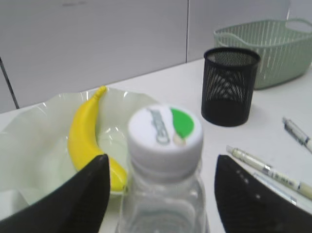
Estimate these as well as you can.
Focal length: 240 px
Need the camera-distance difference: the surface at x=240, y=30 minus the surface at x=38, y=65. A rough figure will do.
=> 12 centimetres.
What's farther from the viewpoint: the surface at x=224, y=19 or the surface at x=201, y=172?
=> The surface at x=224, y=19.
Check whether the distance from the camera to the surface at x=173, y=38 exceeds 30 centimetres. Reply YES or NO.
=> YES.
